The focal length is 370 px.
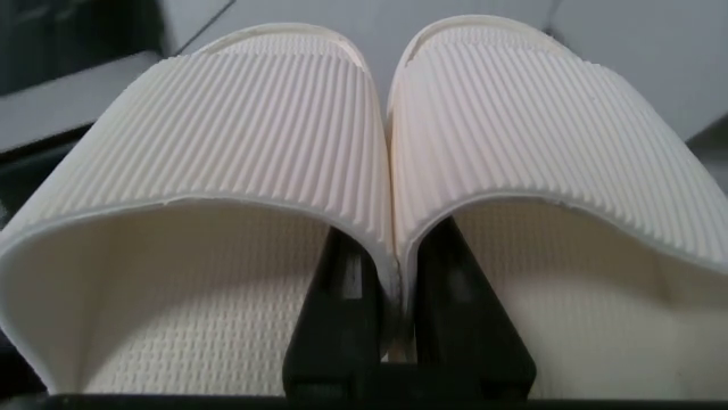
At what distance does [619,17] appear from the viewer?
0.283 m

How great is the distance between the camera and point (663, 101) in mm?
269

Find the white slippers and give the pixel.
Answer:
[250, 148]

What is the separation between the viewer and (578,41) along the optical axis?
328 mm
